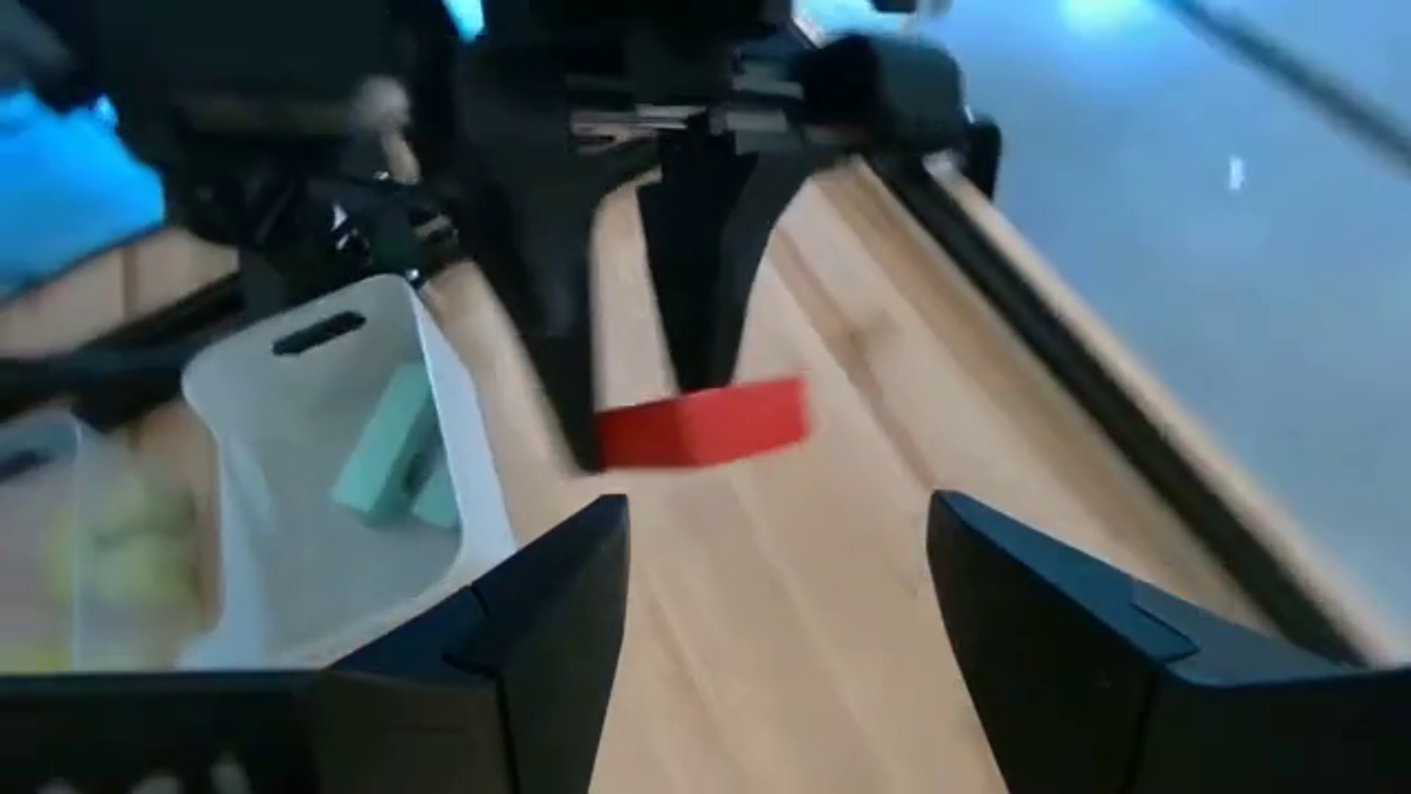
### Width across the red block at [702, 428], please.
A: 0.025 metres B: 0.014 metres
B

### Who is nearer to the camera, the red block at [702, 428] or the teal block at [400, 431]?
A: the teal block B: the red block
B

